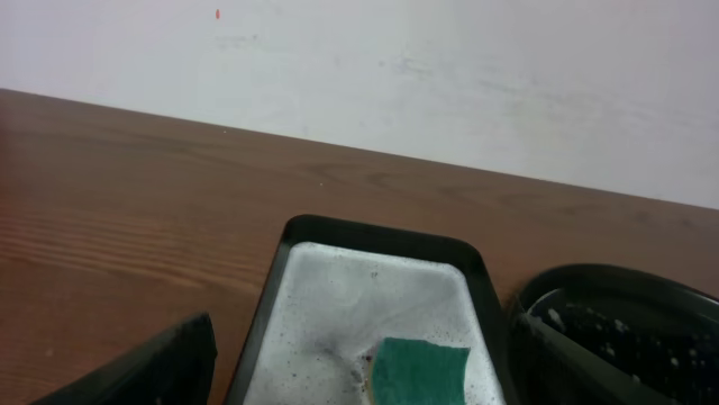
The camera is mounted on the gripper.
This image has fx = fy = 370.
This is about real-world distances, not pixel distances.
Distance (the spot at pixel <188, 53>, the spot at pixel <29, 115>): 23.7cm
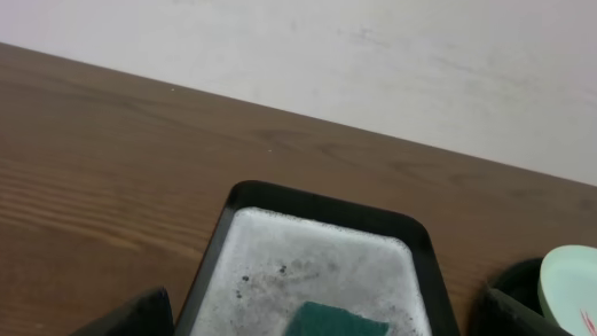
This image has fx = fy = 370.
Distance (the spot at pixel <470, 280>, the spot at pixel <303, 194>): 19.0cm
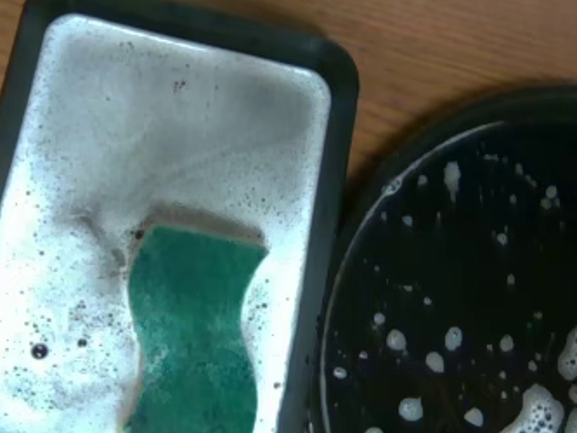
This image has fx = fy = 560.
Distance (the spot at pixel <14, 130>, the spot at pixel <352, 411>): 24.7cm
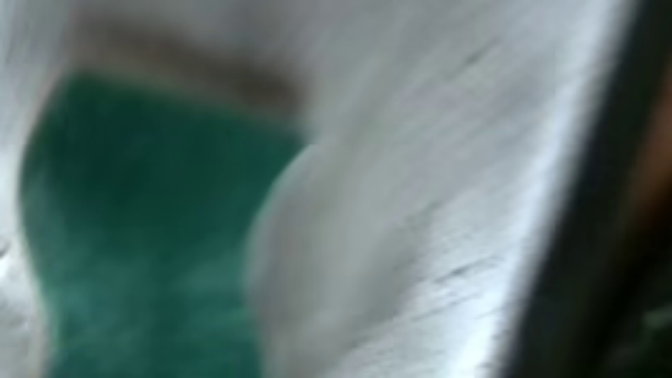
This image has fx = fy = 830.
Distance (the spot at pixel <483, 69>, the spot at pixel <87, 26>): 11.6cm
